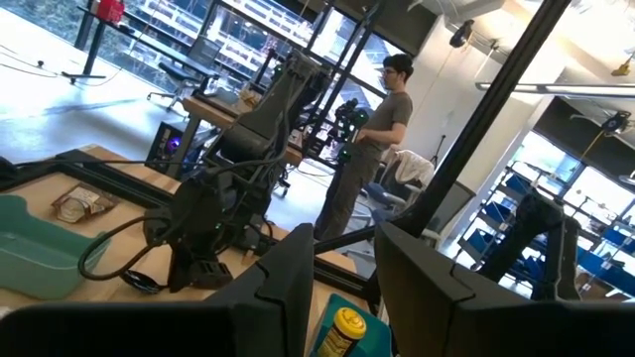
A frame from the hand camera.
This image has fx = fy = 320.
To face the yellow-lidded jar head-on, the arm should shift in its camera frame down.
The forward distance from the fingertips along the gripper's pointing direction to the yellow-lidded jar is 26 centimeters.
